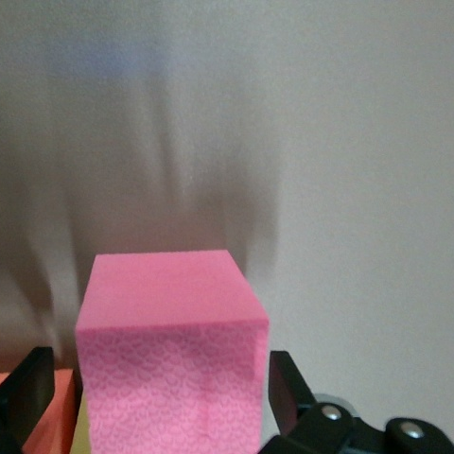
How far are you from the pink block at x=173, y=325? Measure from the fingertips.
About 67 millimetres.
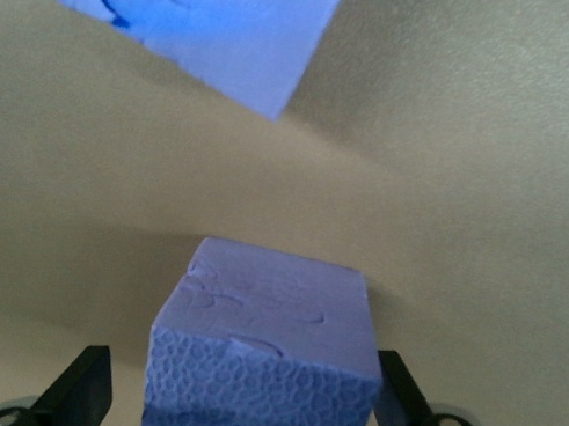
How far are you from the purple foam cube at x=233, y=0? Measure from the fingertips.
About 129 millimetres.
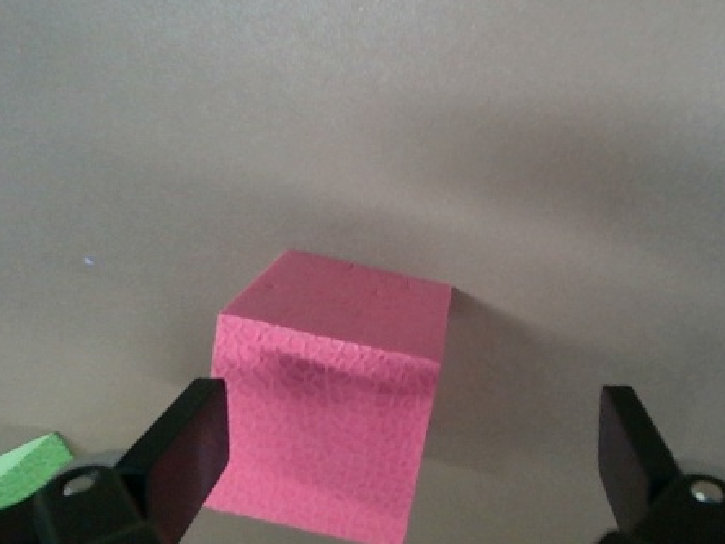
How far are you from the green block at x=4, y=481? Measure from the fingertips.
About 162 millimetres.
